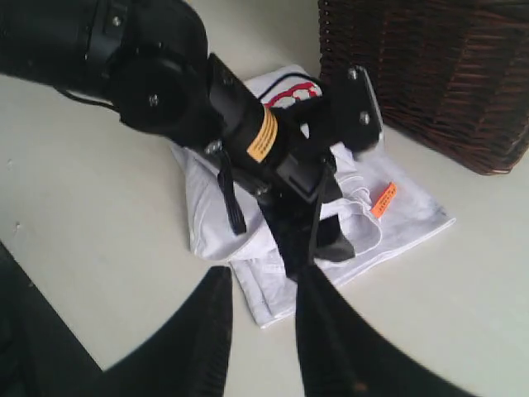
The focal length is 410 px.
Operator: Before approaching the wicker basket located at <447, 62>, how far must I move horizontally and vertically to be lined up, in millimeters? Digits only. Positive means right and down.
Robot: [194, -40]
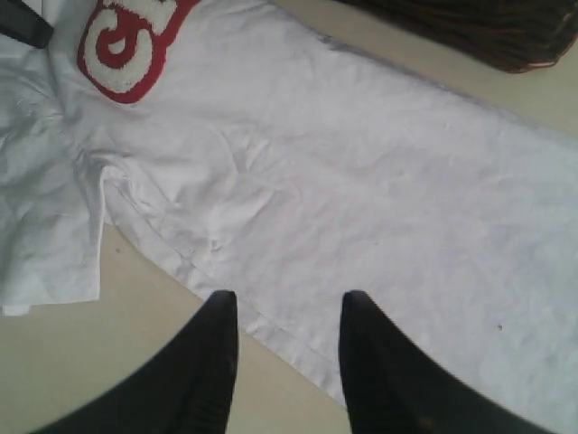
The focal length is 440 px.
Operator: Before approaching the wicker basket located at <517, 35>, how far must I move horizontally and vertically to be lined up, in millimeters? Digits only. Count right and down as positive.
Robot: [155, -70]
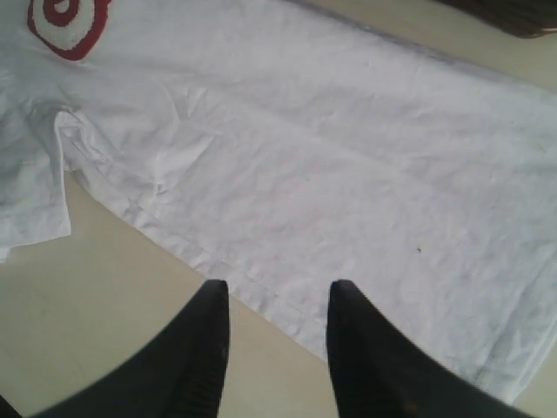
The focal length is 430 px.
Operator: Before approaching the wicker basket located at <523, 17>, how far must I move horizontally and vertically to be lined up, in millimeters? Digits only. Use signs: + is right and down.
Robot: [174, -81]
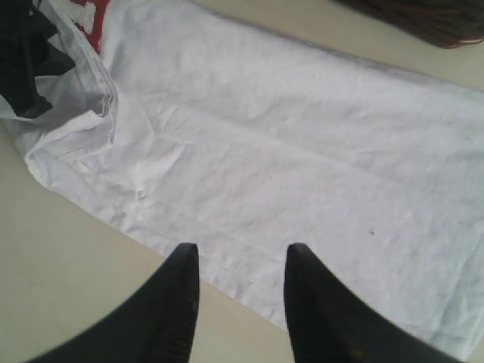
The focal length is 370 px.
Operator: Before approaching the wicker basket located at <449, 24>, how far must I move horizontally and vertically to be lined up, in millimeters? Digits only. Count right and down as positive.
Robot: [169, -74]
